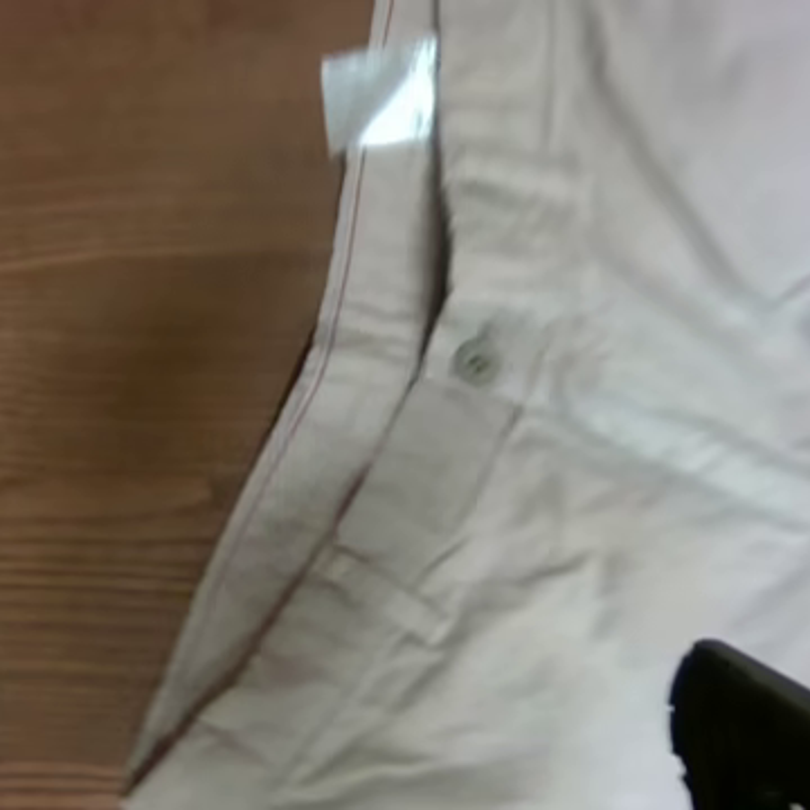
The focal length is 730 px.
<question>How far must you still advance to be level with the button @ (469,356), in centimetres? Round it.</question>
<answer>19 centimeters forward.</answer>
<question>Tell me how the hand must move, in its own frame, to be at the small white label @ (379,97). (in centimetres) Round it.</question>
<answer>You'd move 2 centimeters right, 6 centimeters up and 23 centimeters forward.</answer>
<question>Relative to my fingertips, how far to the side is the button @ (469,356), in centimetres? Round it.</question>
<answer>Close to 5 centimeters right.</answer>
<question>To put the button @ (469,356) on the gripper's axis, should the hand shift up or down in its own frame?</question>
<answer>For pointing at the button @ (469,356), the required vertical shift in the end effector's frame is down.</answer>
